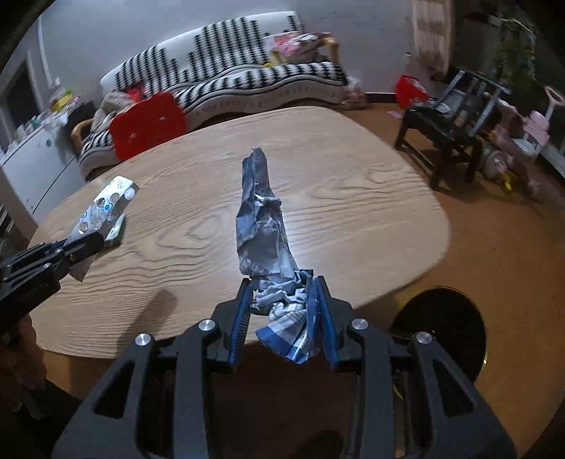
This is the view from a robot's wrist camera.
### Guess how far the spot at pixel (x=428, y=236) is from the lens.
About 20.7 centimetres

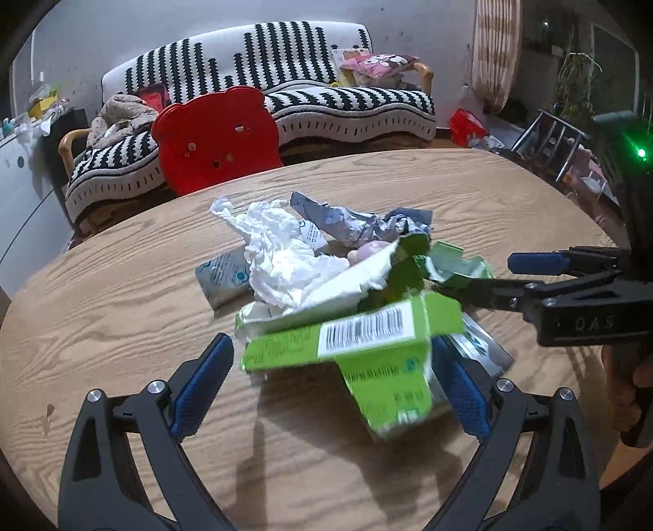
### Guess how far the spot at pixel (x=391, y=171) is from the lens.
About 34.9 centimetres

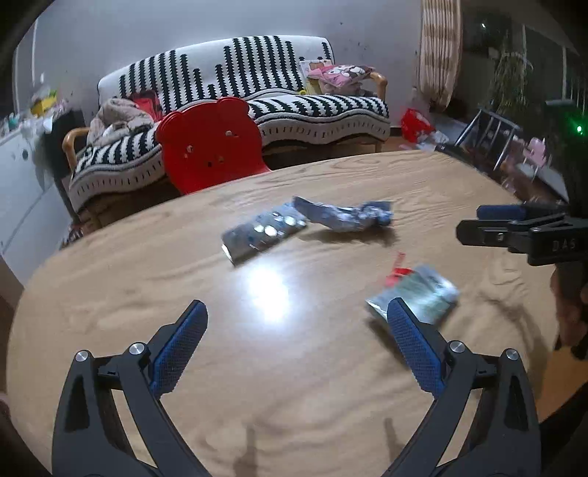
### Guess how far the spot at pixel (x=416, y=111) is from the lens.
About 188.4 centimetres

